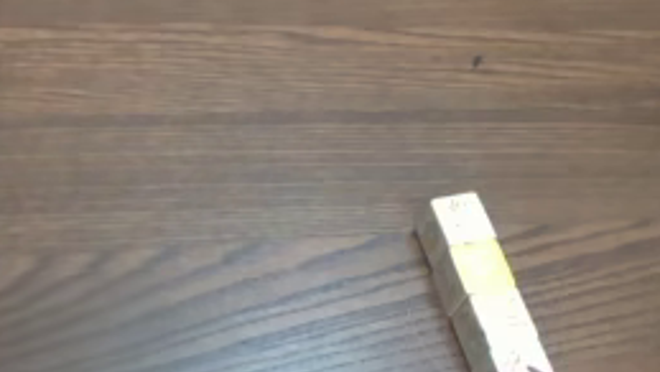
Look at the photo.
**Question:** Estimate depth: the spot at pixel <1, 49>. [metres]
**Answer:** That's 0.489 metres.

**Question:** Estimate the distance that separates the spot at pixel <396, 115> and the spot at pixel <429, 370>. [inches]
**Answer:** Just about 6.8 inches.

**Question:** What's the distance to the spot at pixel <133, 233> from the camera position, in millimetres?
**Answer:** 440 millimetres, roughly.

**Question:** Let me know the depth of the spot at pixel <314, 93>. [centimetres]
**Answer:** Depth: 52.6 centimetres.

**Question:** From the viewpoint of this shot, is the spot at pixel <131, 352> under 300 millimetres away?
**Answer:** Nope.

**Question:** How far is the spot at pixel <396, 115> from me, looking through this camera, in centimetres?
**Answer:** Somewhere near 53.2 centimetres.

